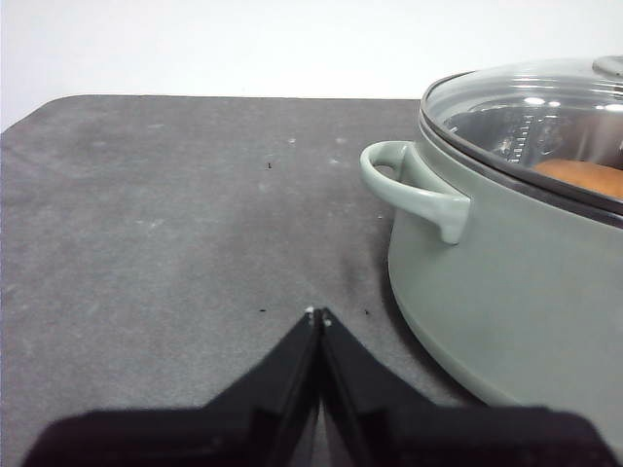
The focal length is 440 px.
what is distance of the pot located at <506, 292> to the camera
Use cm. Format: JSON
Answer:
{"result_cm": 20}
Quick one: how much further out is point <143, 57> than point <513, 76> (cm)? Format: JSON
Answer:
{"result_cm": 36}
How much more depth does point <108, 66> have than point <341, 148> (cm)? Format: JSON
Answer:
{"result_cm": 13}
